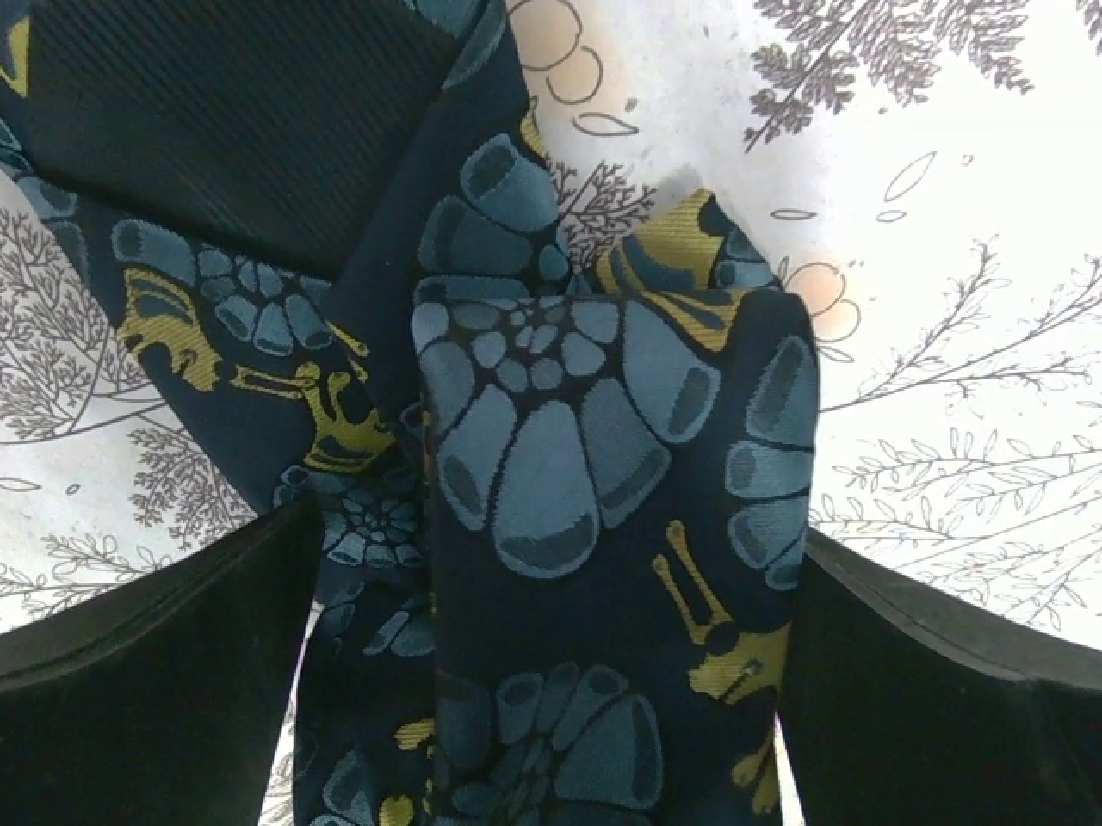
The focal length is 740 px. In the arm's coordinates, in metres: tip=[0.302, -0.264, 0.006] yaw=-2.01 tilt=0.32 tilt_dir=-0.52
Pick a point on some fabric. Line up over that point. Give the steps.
Fabric: pixel (593, 396)
Going straight down, the gripper lands at: (533, 514)
Error right in the picture ≈ 0.007 m
Error up in the picture ≈ 0.045 m
Picture right, in the arm's axes = (cos(yaw), sin(yaw)) = (cos(-2.01), sin(-2.01)) = (-0.425, -0.905)
Picture up, in the arm's axes = (-sin(yaw), cos(yaw)) = (0.905, -0.425)
Move = error right × picture right + error up × picture up = 0.007 × (-0.425, -0.905) + 0.045 × (0.905, -0.425) = (0.038, -0.025) m
New position = tip + move = (0.302, -0.264) + (0.038, -0.025) = (0.340, -0.289) m
Length of the move = √(0.038² + (-0.025)²) = 0.045 m
Lined up to begin with (within 0.02 m)? 0.045 ≥ 0.02, so no
